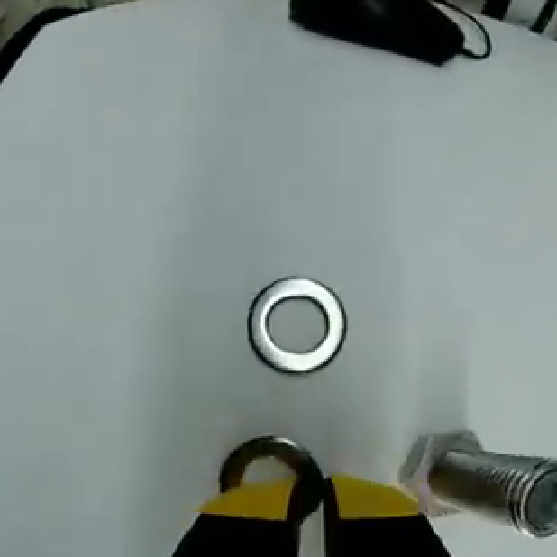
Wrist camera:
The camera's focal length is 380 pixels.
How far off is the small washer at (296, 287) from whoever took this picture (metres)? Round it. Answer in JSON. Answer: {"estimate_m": 0.15}
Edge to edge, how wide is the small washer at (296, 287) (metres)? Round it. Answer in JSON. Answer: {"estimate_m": 0.04}
